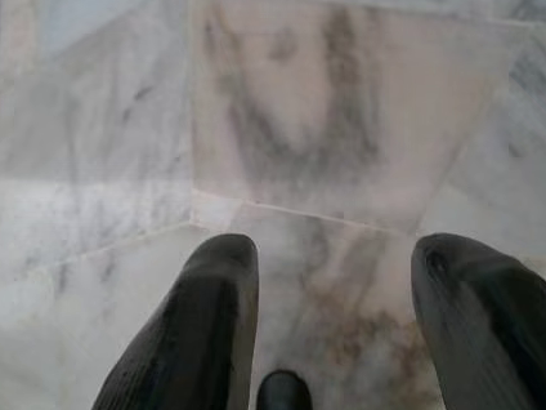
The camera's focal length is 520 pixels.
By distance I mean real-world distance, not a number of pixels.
Input: How far apart, point to point, are the spot at [218, 102] and the spot at [63, 166]? Tell me briefly.
Output: They're about 249mm apart.
Input: How far apart, point to point, are the spot at [244, 12] and the spot at [165, 249]? Tell me briefly.
Output: They're about 374mm apart.
Input: How far apart, point to point, are the spot at [211, 137] and the spot at [83, 21]? Tell me briefly.
Output: They're about 299mm apart.
Input: For this image, determine the depth of the spot at [211, 137]. Tell me briefly.
Output: It's roughly 753mm from the lens.
Input: How far does the camera sit from the spot at [244, 12]? Tell me briefly.
Output: Close to 792mm.
Input: How far back from the lens is the spot at [165, 249]? Tell me briefly.
Output: I'd estimate 726mm.
Input: Need depth of the spot at [83, 21] from the camera. Tell me briefly.
Output: That's 827mm.
Input: What distance separates the spot at [141, 66] from the camera? Tell me briefly.
Output: About 792mm from the camera.
